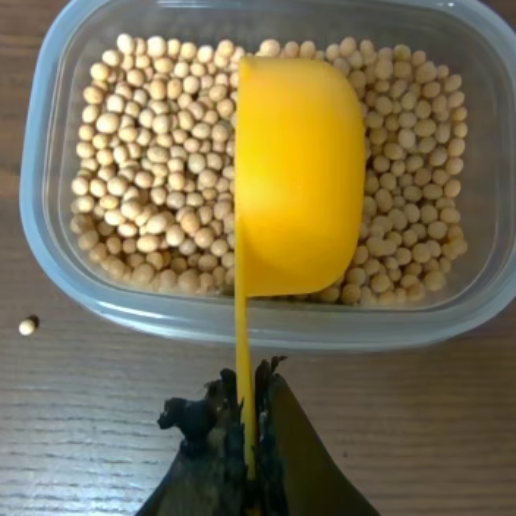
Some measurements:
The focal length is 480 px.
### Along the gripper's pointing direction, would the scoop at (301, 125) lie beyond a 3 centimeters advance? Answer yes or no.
yes

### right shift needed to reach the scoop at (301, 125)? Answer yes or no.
yes

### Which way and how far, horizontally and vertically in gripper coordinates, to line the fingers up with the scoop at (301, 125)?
right by 1.8 centimeters; up by 4.8 centimeters

